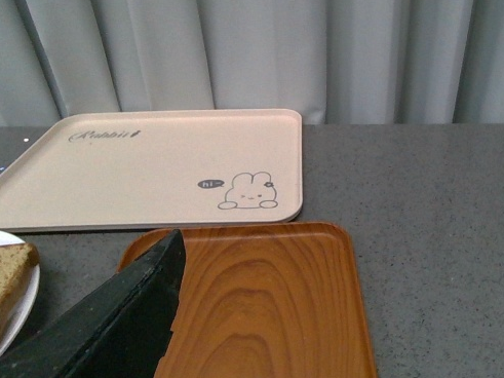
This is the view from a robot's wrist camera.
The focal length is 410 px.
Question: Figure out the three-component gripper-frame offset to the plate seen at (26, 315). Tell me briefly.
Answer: Estimate: 237 mm left, 210 mm down and 137 mm forward.

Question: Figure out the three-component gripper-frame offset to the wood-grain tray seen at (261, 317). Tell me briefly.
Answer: Estimate: 51 mm left, 227 mm down and 150 mm forward.

